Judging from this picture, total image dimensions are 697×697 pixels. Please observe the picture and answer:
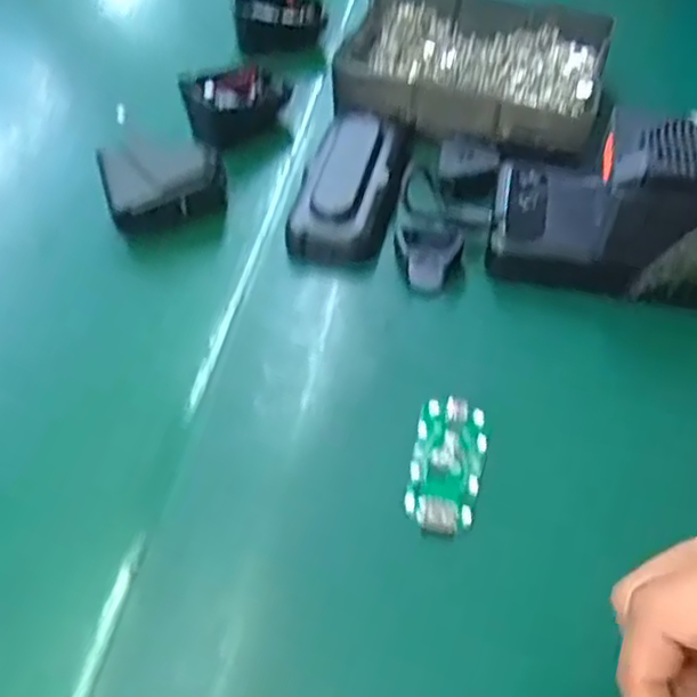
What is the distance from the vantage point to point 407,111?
1.566 feet

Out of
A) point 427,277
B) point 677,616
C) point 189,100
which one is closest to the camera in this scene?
point 677,616

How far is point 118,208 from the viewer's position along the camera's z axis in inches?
17.15

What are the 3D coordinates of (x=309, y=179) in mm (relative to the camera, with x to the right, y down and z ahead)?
(-21, -94, 439)

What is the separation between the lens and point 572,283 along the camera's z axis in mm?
414

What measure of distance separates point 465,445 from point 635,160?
0.511 feet

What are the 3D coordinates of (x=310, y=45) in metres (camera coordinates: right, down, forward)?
(-0.027, -0.220, 0.572)

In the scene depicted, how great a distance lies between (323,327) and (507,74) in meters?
0.225

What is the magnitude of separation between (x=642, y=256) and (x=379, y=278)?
0.135 metres

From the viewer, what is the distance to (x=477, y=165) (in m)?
0.451

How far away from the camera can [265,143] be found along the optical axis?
0.509 metres

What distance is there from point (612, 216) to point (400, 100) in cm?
15.9

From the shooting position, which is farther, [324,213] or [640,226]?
[324,213]

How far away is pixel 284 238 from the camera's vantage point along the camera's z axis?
1.412ft

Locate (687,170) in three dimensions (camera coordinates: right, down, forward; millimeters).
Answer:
(155, -81, 356)

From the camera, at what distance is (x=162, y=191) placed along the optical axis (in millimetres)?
434

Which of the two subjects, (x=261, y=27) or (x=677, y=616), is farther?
(x=261, y=27)

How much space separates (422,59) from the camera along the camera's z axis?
20.89 inches

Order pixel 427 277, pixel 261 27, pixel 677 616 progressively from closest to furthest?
pixel 677 616 → pixel 427 277 → pixel 261 27

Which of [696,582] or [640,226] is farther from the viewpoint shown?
[640,226]

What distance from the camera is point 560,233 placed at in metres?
0.401

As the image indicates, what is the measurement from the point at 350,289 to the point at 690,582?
0.803 ft
